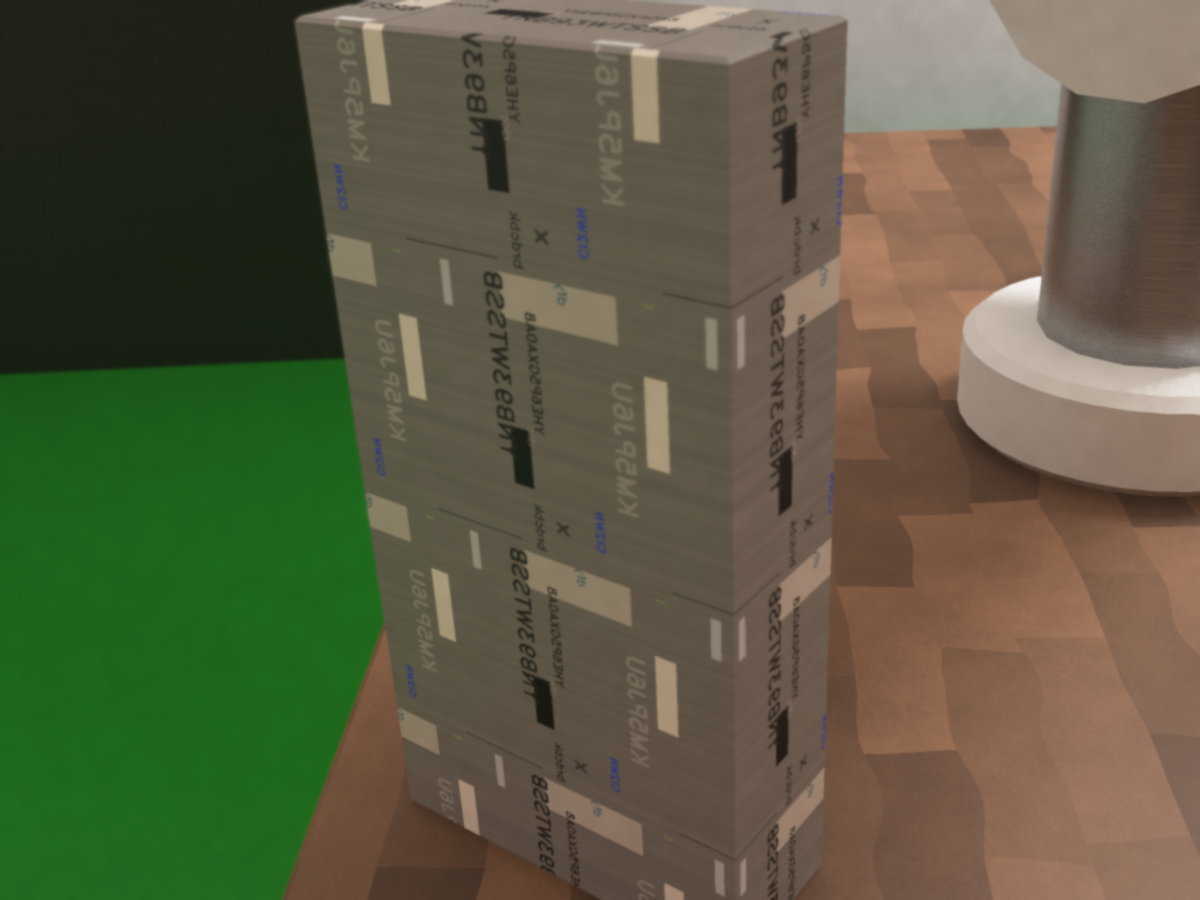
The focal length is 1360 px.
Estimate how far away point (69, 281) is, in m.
2.909
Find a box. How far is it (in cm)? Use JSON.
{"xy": [596, 416], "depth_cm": 23.5}
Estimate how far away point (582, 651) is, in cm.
26.3
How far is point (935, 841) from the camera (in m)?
0.304
